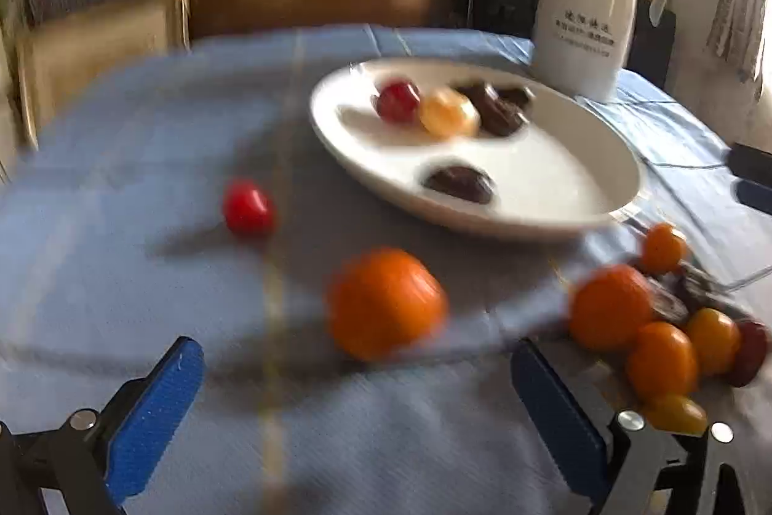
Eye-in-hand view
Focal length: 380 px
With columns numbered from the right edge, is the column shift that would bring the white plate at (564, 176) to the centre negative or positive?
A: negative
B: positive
B
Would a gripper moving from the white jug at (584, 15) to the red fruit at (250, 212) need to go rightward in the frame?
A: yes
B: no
B
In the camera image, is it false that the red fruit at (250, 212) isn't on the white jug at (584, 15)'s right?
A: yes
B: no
B
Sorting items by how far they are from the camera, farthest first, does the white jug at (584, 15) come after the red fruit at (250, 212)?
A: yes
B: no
B
